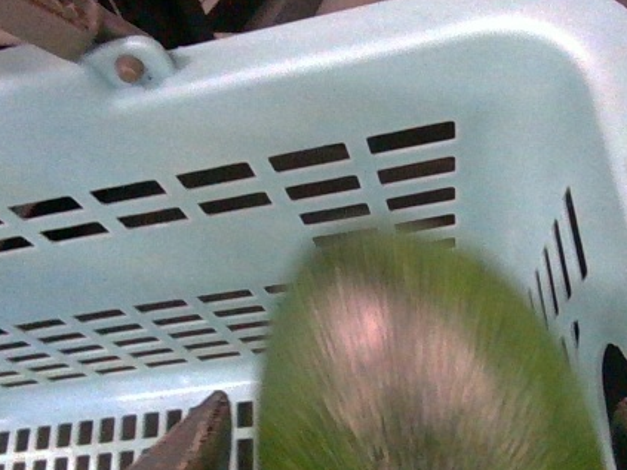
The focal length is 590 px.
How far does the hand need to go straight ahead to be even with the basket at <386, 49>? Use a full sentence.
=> The along-axis distance from the fingertips to the basket at <386, 49> works out to 3.1 inches.
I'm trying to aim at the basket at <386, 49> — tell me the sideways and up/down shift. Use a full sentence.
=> Aiming the tool tip at the basket at <386, 49> without moving forward requires 0.2 inches to the left and 1.9 inches up.
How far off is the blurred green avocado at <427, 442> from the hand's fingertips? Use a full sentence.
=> Measured from the fingertips, the blurred green avocado at <427, 442> is 0.4 inches away.
